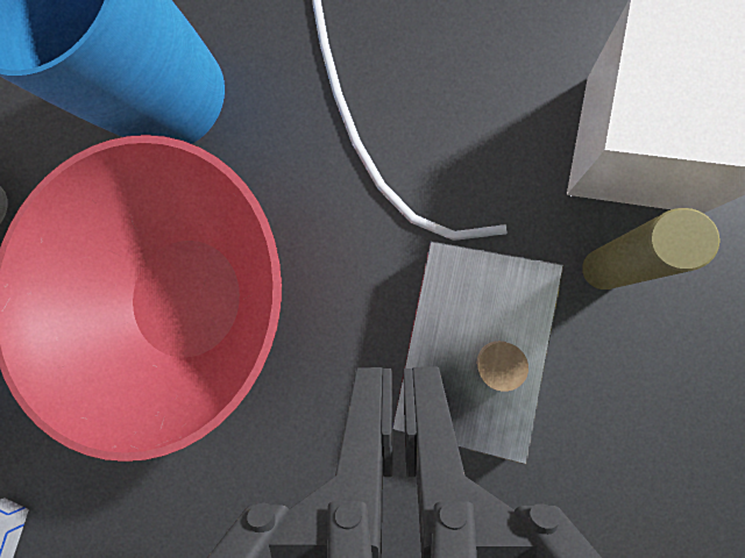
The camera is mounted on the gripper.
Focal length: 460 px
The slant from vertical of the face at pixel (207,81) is 5°.
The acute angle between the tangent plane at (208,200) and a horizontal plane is 48°.
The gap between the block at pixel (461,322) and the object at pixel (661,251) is 12mm.
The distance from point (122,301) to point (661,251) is 242mm.
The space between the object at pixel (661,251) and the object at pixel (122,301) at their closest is 125mm.
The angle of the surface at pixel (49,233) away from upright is 33°.
